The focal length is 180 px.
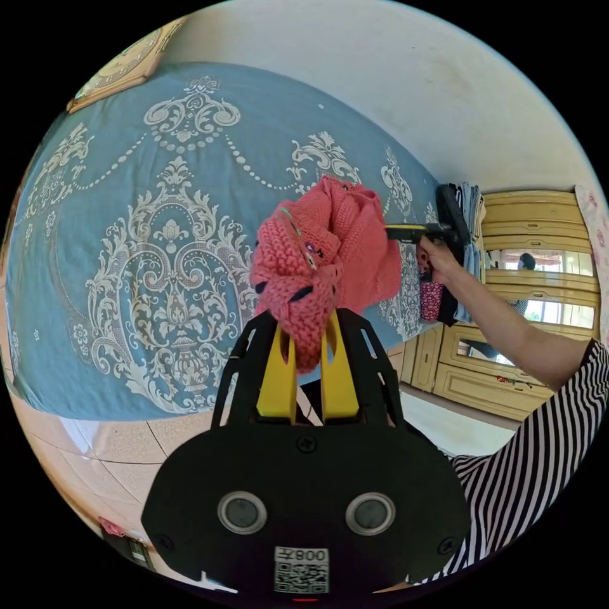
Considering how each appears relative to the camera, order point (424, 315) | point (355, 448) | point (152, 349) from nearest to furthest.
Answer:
point (355, 448), point (152, 349), point (424, 315)

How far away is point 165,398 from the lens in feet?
0.81

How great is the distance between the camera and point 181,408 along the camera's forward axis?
0.27 m

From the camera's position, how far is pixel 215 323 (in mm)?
302

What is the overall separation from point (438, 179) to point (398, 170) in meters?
0.71

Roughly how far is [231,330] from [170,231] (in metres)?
0.22

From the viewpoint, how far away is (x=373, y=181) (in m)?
0.51

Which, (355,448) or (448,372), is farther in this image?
(448,372)

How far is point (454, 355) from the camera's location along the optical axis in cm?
140.7

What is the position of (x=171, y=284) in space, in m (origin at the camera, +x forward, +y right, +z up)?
(0.253, -0.237, 0.044)

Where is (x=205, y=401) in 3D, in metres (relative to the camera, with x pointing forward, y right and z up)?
(0.290, -0.204, -0.183)

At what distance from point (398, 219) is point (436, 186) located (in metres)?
0.81

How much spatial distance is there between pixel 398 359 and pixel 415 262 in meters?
1.48

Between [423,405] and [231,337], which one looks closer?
[231,337]

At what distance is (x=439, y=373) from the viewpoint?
1.55 meters

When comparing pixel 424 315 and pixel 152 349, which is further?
pixel 424 315

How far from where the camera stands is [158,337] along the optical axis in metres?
0.24

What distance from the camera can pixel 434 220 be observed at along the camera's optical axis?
828 mm

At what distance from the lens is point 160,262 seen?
0.24 metres

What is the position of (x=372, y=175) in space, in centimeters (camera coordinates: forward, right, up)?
(49.9, 22.9, 47.8)

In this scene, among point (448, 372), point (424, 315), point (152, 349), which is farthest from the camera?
point (448, 372)

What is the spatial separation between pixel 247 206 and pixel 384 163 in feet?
2.06

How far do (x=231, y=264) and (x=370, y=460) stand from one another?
340 millimetres
